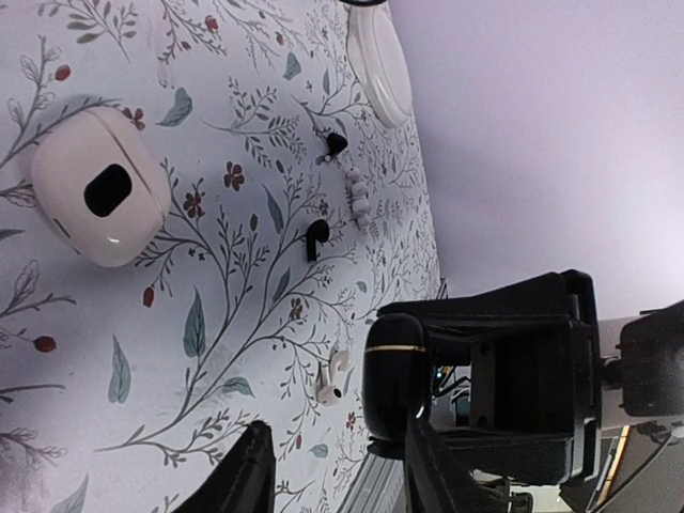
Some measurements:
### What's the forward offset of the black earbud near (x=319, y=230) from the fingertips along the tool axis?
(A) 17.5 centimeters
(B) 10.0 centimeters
(A)

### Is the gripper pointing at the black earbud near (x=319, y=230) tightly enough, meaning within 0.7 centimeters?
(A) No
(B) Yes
(A)

